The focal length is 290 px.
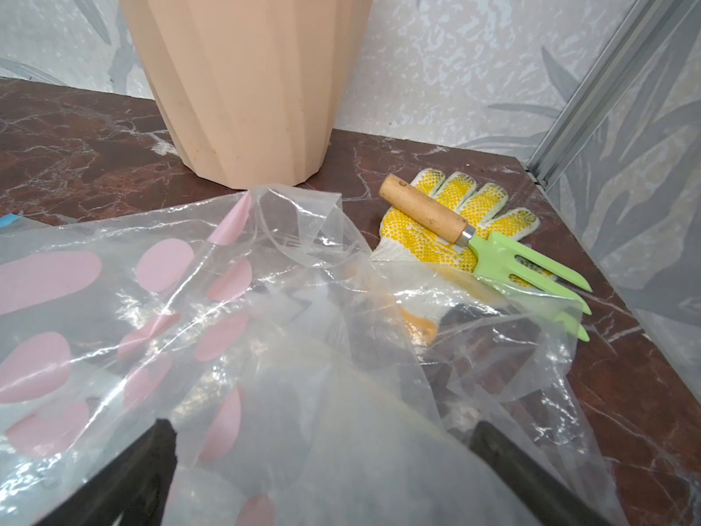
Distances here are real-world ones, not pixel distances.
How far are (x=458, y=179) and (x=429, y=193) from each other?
53 millimetres

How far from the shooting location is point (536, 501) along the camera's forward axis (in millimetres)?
71

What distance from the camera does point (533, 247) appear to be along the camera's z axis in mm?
304

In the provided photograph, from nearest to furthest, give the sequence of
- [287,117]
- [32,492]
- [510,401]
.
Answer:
1. [32,492]
2. [510,401]
3. [287,117]

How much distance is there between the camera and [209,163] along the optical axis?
0.810 feet

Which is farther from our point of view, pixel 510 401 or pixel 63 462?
pixel 510 401

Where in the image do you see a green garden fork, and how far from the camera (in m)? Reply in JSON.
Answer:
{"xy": [515, 264], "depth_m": 0.267}

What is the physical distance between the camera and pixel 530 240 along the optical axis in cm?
31.0

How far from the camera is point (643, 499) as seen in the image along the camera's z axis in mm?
177

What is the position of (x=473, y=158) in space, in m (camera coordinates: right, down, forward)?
(0.159, -0.127, 0.407)

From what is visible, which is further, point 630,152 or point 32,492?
point 630,152

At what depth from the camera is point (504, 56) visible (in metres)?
0.385

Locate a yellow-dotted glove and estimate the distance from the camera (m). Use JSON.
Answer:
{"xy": [487, 200], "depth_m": 0.327}

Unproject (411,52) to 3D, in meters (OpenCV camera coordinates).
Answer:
(0.072, -0.240, 0.372)

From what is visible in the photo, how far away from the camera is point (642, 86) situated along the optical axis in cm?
36.9

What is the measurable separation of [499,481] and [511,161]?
1.386ft

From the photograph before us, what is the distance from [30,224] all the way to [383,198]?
11.07 inches

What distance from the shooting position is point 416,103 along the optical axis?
1.348 feet

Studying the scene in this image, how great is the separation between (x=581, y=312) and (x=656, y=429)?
0.077 meters
